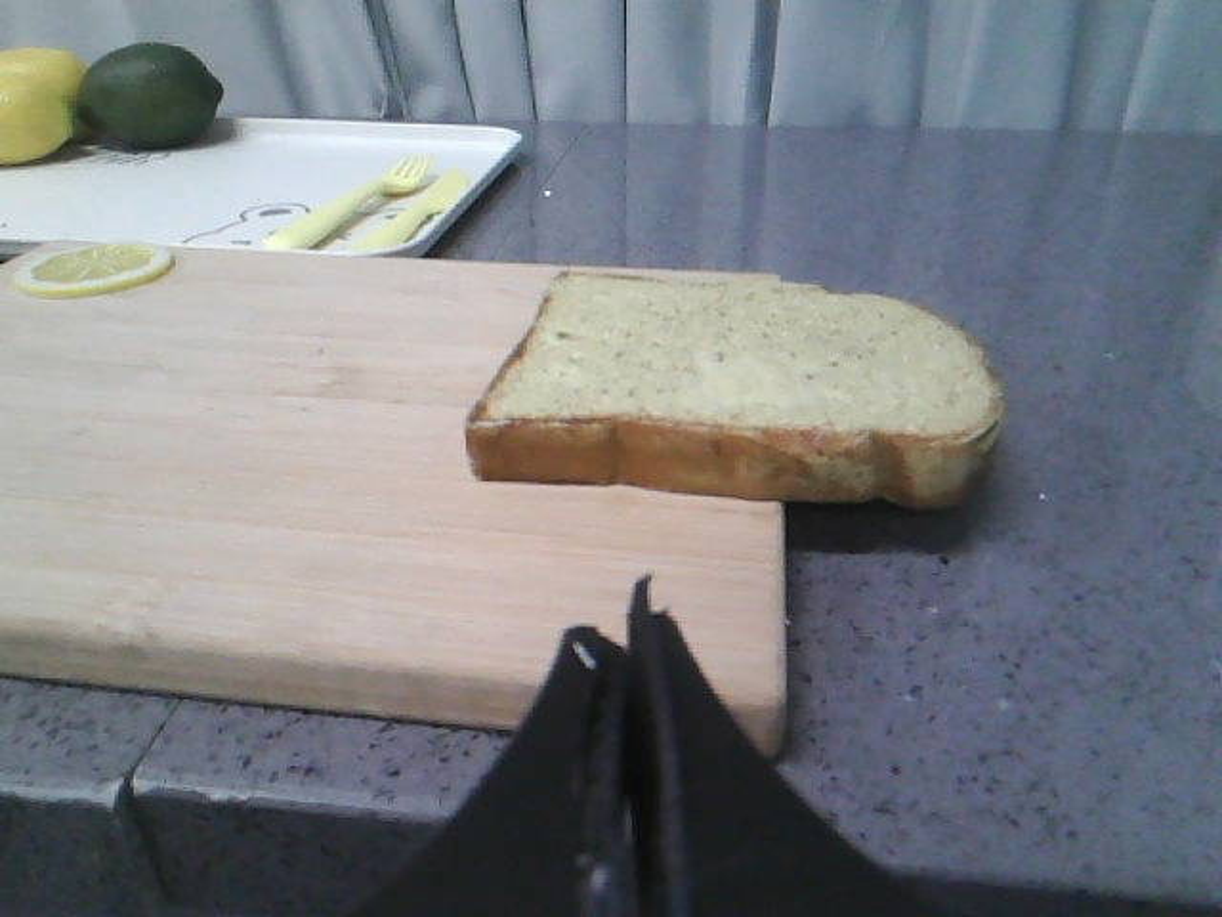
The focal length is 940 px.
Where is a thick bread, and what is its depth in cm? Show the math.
Pixel: (757, 390)
Edge pixels: (501, 370), (1004, 407)
Size in pixels = sqrt((1004 - 501)^2 + (407 - 370)^2) = 504 px
Physical size ≈ 14.0 cm
Distance from the camera = focal length * physical size / size in pixels = 940 * 14.0 / 504 = 26.1 cm
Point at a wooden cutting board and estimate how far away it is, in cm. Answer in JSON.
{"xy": [249, 514], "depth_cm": 24.3}
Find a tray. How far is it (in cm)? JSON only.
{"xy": [222, 191], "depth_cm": 55.0}
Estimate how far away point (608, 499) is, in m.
0.248
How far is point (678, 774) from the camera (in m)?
0.079
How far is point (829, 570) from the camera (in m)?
0.248
